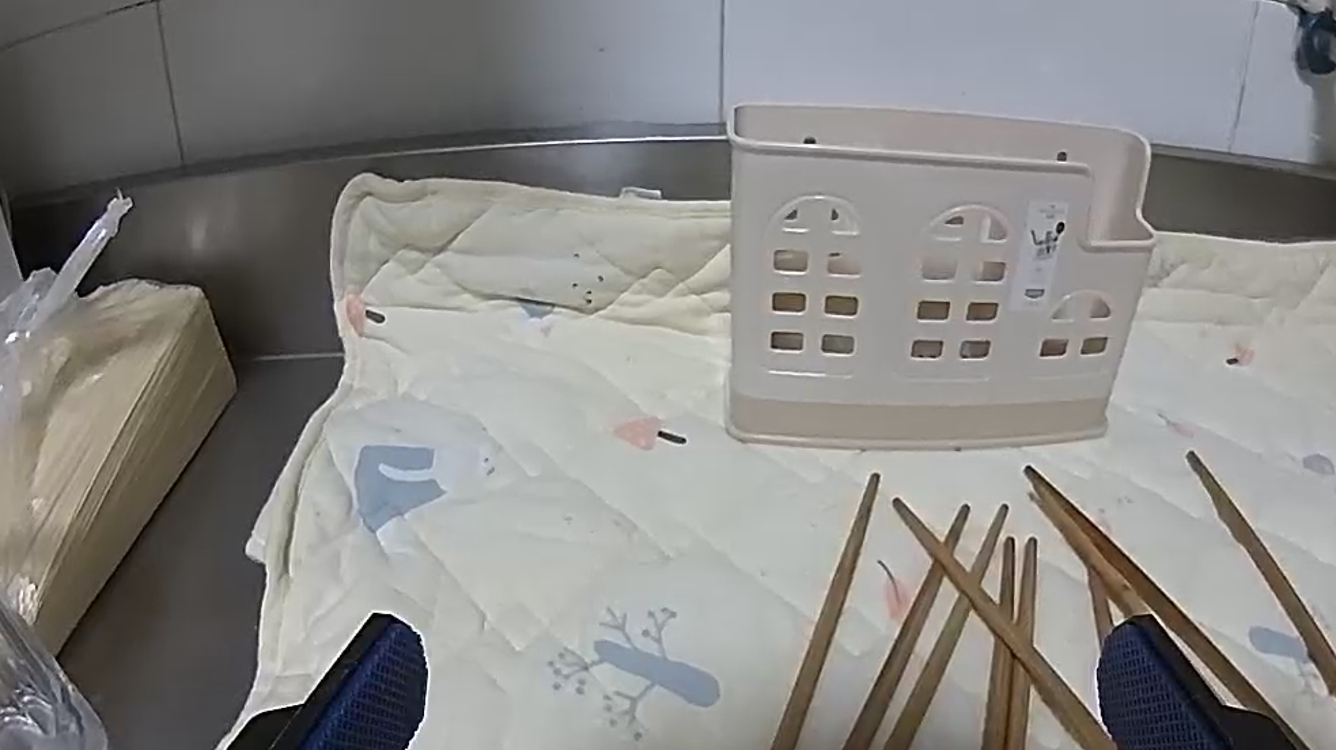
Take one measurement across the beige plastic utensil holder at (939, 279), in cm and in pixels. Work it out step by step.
Real size ~ 15.4 cm
Opposite edges: (940, 445), (942, 115)
Apparent size = sqrt((942 - 940)**2 + (445 - 115)**2) = 330 px
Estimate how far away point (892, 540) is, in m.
0.34
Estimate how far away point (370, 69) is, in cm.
39.6
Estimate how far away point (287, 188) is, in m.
0.40
